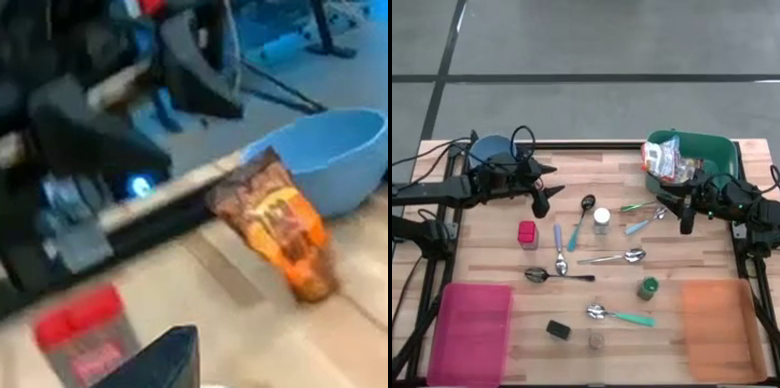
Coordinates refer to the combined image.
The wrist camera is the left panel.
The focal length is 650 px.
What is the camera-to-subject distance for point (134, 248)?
0.727 m

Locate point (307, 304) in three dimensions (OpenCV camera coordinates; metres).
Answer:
(0.093, 0.090, 0.519)

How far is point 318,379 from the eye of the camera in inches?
17.00

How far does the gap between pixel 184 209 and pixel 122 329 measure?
0.305 meters

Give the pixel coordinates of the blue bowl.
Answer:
(329, 148)

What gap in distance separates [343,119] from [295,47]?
4.562 m

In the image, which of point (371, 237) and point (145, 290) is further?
point (145, 290)

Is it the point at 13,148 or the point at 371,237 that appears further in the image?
the point at 371,237

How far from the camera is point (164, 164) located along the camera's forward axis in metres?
0.357

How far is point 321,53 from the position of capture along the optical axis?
16.634 feet

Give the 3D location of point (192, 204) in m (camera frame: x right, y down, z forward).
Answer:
(0.001, 0.014, 0.766)

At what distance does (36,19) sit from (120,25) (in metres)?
0.050

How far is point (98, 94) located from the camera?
1.325 ft

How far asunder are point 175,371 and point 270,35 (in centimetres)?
510.0

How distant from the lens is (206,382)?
475 mm

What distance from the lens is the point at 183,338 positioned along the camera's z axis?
0.098 meters

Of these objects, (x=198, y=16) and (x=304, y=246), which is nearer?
(x=198, y=16)

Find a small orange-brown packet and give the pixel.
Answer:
(281, 223)

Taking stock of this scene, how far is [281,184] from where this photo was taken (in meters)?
0.523
